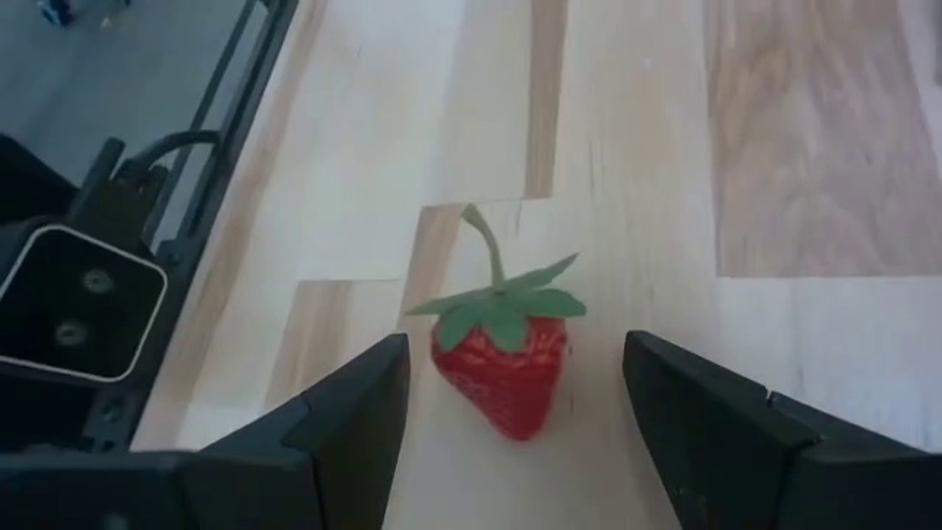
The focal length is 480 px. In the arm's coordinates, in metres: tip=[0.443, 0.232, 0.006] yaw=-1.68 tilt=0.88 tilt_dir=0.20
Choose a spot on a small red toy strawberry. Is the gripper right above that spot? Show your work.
Small red toy strawberry: pixel (501, 365)
Going straight down, the gripper lands at: (519, 349)
Gap right in the image ≈ 0.001 m
Gap up in the image ≈ -0.008 m
Image right, in the arm's axes = (cos(yaw), sin(yaw)) = (cos(-1.68), sin(-1.68)) = (-0.109, -0.994)
Image up, in the arm's axes = (-sin(yaw), cos(yaw)) = (0.994, -0.109)
Move = gap right × image right + gap up × image up = 0.001 × (-0.109, -0.994) + (-0.008) × (0.994, -0.109) = (-0.008, 0.000) m
New position = tip + move = (0.443, 0.232) + (-0.008, 0.000) = (0.435, 0.232) m
Distance to move = √((-0.008)² + 0.000²) = 0.008 m
Lined up (within 0.02 m)? 0.008 < 0.02, so yes
